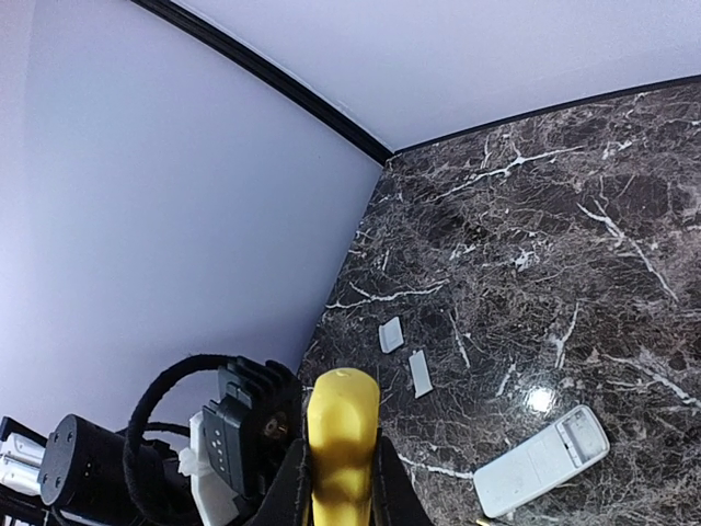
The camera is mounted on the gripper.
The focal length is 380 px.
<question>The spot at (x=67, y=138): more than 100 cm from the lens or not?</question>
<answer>No</answer>
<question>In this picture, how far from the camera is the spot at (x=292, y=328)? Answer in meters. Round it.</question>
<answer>0.74 m</answer>
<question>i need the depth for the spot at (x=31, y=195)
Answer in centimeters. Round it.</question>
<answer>48 cm</answer>
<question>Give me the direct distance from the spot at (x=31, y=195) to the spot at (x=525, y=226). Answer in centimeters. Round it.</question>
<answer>76 cm</answer>
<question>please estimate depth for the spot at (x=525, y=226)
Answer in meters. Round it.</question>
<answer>0.43 m</answer>
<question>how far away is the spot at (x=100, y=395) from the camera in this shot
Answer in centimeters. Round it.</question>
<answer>54 cm</answer>
